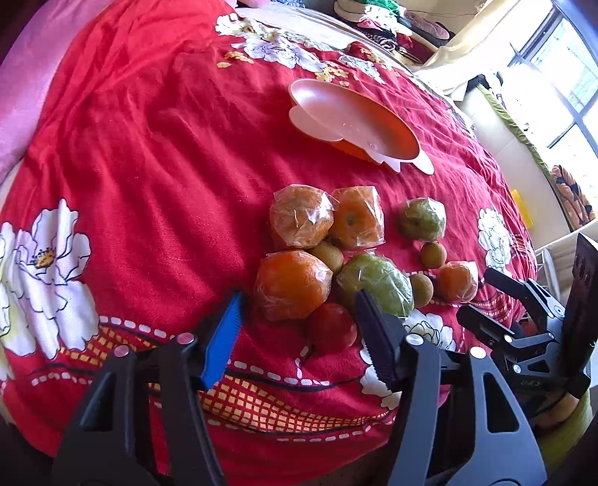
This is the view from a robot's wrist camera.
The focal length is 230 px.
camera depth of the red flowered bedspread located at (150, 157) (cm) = 12.5
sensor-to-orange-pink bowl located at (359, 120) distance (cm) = 23.9
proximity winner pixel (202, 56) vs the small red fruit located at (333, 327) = small red fruit located at (333, 327)
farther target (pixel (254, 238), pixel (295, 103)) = pixel (295, 103)
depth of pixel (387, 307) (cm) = 12.2
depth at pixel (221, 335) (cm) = 8.1
